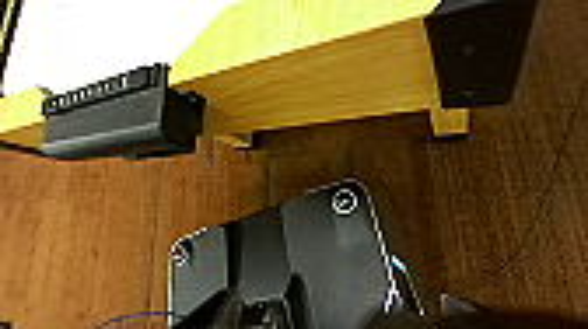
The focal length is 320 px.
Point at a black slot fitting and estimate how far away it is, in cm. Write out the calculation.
Position in the image: (113, 110)
Edges: (122, 75), (122, 152)
Size in pixels = 152 - 75 = 77 px
Real size ≈ 7.9 cm
Depth = focal length × real size / size in pixels = 320 × 7.9 / 77 = 32.8 cm
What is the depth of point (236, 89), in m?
0.292
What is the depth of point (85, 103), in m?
0.355
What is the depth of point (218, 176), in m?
1.272
